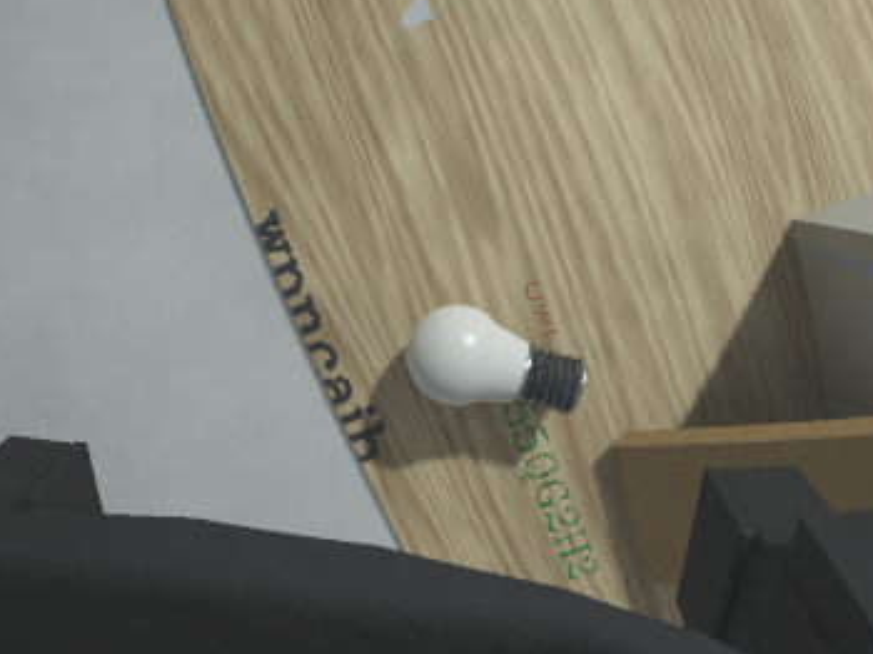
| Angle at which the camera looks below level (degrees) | 77 |
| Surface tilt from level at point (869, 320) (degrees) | 90 |
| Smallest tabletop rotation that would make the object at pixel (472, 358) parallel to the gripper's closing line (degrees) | 15 |
